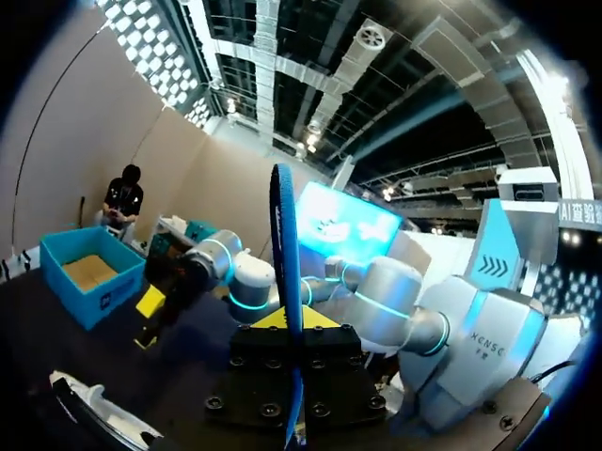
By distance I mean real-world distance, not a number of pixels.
Estimate the distance that separates point x=180, y=91 and point x=208, y=127. A rough figure will do. Say it as you would aloud. two hundred seventy-four centimetres
Estimate the distance that separates point x=364, y=148 and point x=329, y=241. A rough figure will do. Say it as you would aloud. five hundred forty-one centimetres
Estimate the distance that separates point x=298, y=182 and point x=266, y=230. A rough figure will do. Say it as you would aloud. sixty-nine centimetres
How far does point x=180, y=91 lie from the point of view of this shot? A rough figure will do. Say it as you would aloud. four hundred forty-eight centimetres
How far away does point x=266, y=230 sit from the point where this was shot? A rough figure will do. Say it as you would aloud. two hundred twenty-six centimetres
Which one is more in the foreground, point x=358, y=189 or point x=298, y=182? point x=298, y=182
How do point x=208, y=127 and point x=364, y=148 compare, which is closer to the camera? point x=364, y=148
Guess how far point x=329, y=241 is from the lens. A rough figure will do. Say it as you would aloud. one hundred eighty-four centimetres
